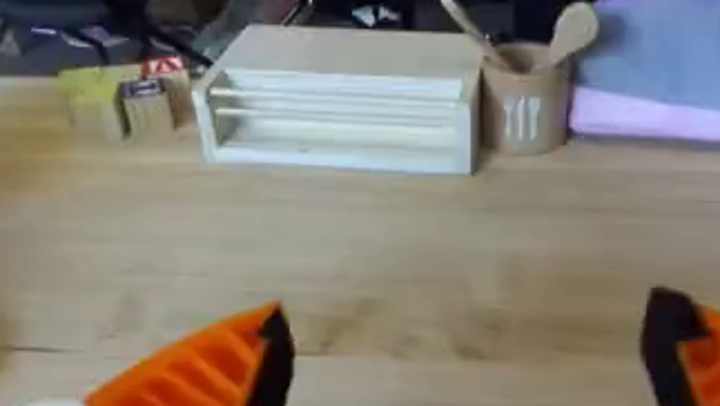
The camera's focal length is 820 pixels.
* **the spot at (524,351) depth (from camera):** 407 millimetres
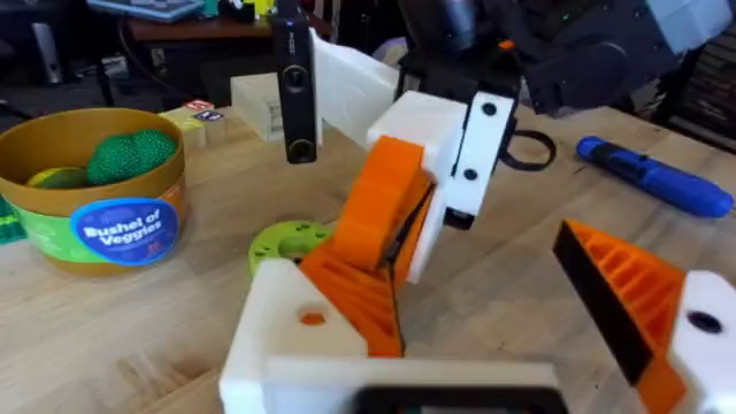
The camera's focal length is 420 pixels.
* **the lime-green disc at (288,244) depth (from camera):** 413 millimetres
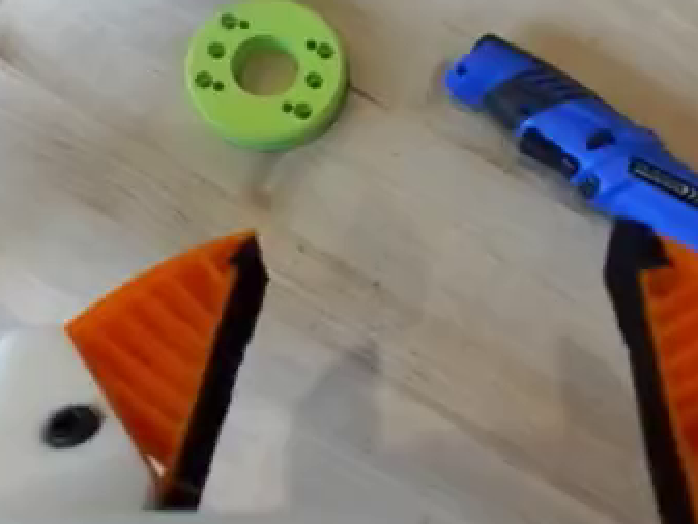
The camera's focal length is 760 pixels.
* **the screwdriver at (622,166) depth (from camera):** 391 millimetres
